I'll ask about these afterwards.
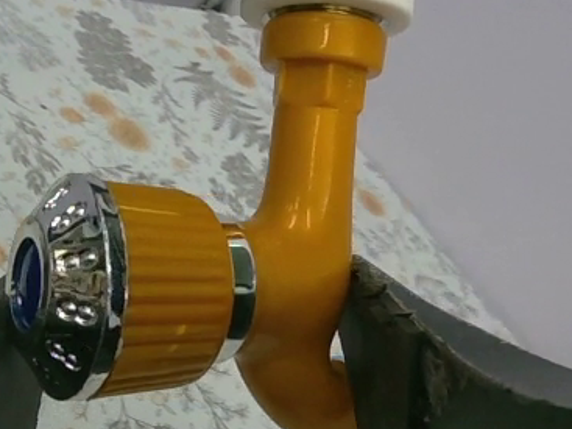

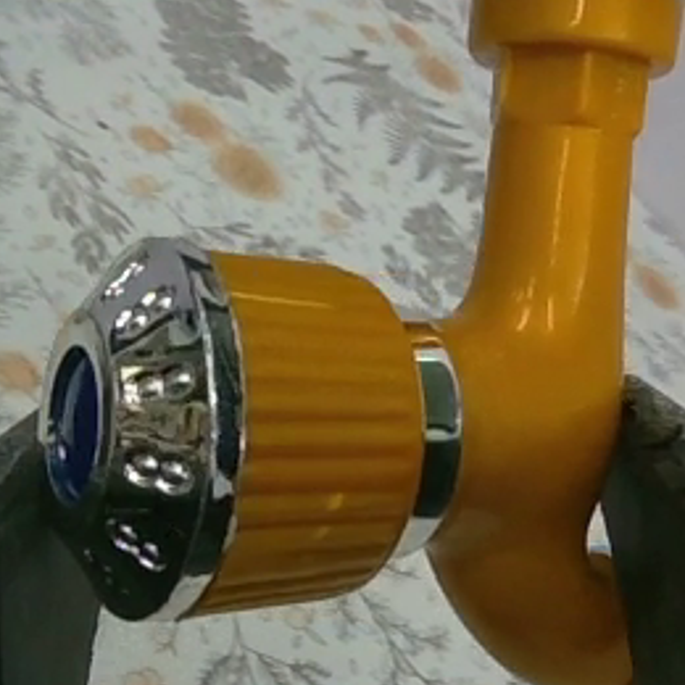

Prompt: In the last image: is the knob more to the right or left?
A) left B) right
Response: A

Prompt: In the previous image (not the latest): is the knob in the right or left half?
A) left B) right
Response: A

